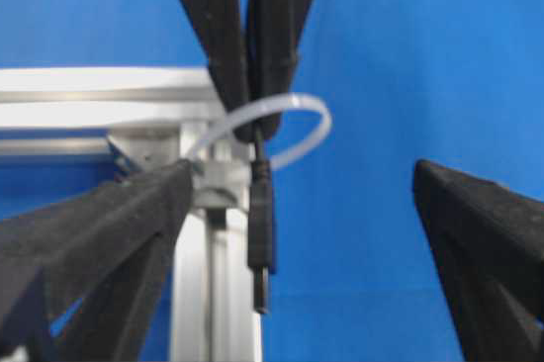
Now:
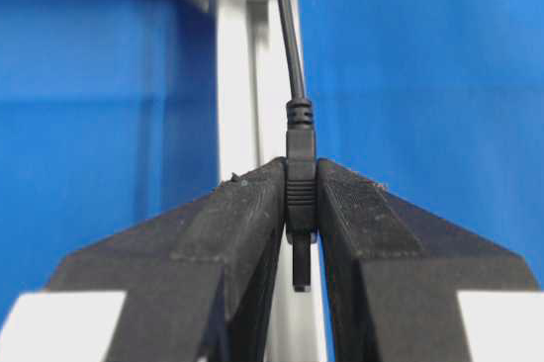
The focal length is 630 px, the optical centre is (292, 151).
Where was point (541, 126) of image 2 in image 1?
hidden
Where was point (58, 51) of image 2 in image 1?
hidden
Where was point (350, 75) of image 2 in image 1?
[312, 273]
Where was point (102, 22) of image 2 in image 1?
hidden
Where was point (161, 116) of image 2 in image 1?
hidden
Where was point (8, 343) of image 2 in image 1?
out of view
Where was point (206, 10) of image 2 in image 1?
hidden
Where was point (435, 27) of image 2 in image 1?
[397, 219]
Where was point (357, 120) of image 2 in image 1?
[318, 323]
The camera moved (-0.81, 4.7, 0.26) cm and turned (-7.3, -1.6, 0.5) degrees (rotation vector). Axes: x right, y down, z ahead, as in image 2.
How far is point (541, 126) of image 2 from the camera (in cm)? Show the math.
Same point in image 1: hidden, so can't triangulate
Depth by eye ≈ 24.9 cm
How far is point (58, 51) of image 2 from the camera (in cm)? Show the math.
Same point in image 1: hidden, so can't triangulate
Depth by eye ≈ 25.5 cm
